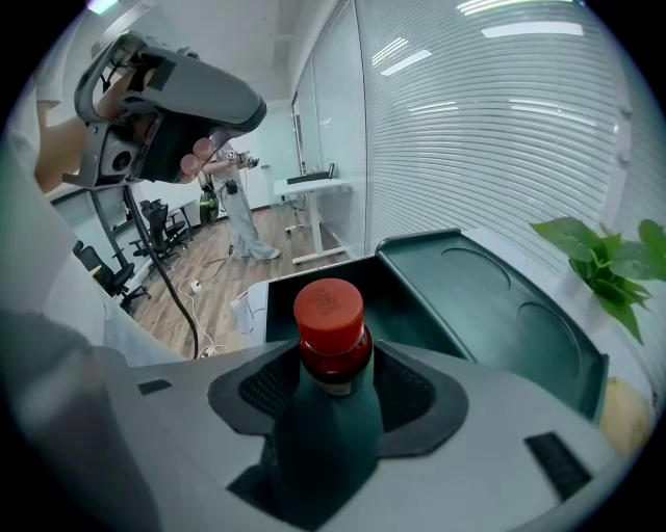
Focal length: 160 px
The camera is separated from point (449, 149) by 41cm.
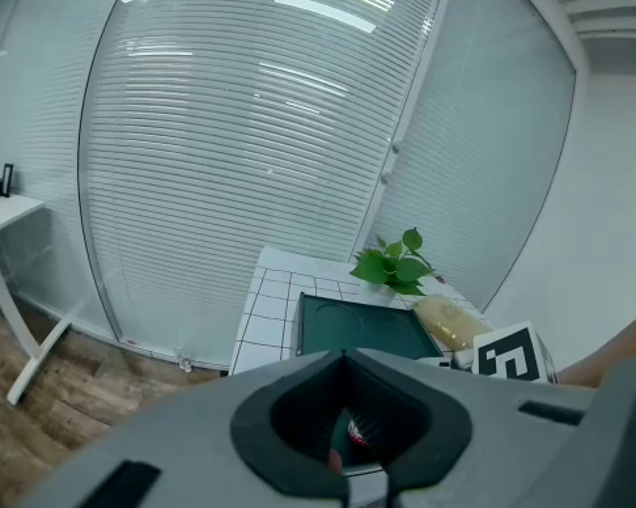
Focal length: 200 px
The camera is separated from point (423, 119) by 54cm.
